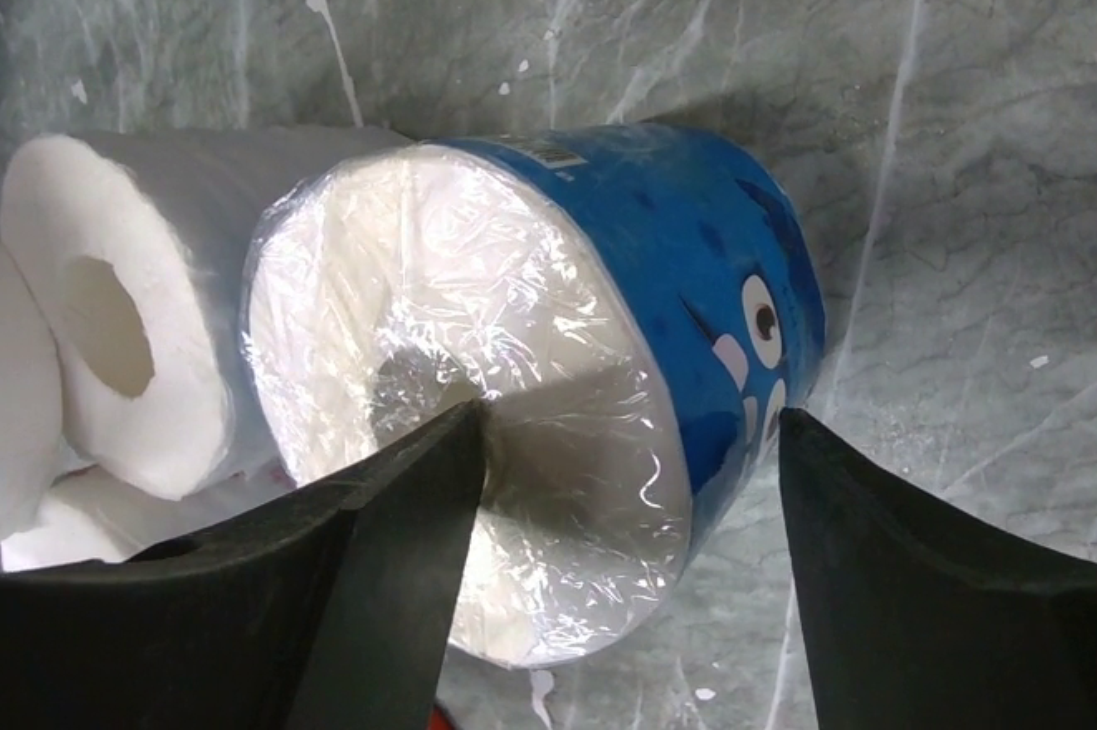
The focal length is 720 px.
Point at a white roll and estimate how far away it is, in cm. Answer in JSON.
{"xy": [128, 214], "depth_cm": 17.4}
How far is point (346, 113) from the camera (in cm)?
27.2
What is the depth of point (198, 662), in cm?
5.7
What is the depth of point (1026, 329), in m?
0.184
